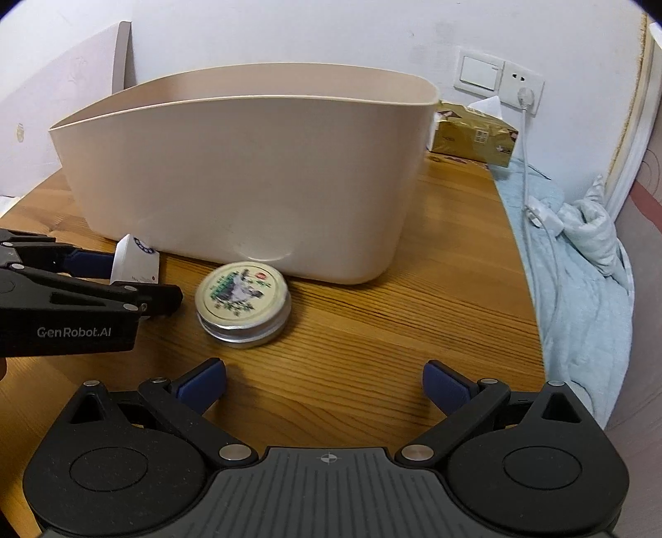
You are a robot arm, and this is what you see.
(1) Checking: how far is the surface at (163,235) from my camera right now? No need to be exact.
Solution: 18 cm
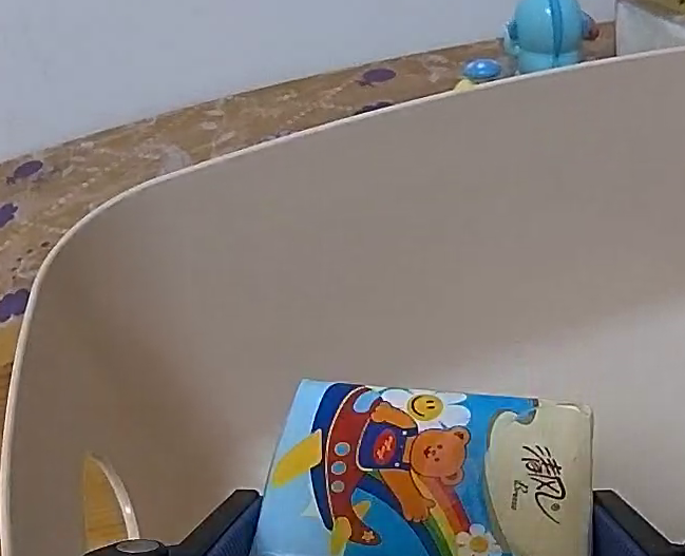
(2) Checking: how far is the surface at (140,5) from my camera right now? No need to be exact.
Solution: 50 cm
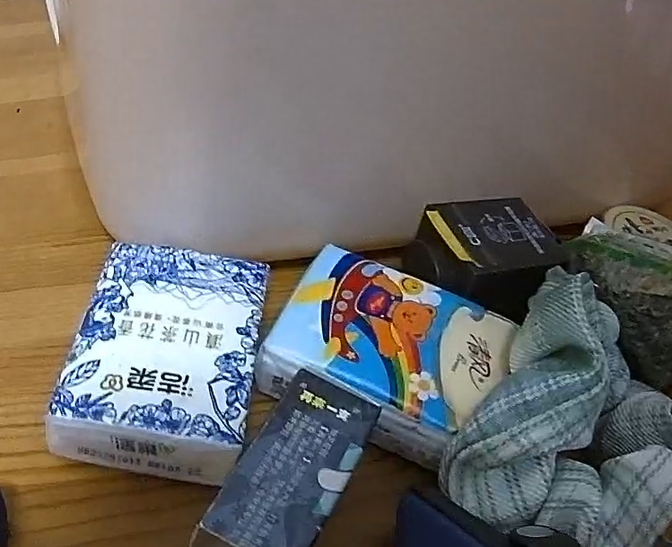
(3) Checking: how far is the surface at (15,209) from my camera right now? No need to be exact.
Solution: 22 cm
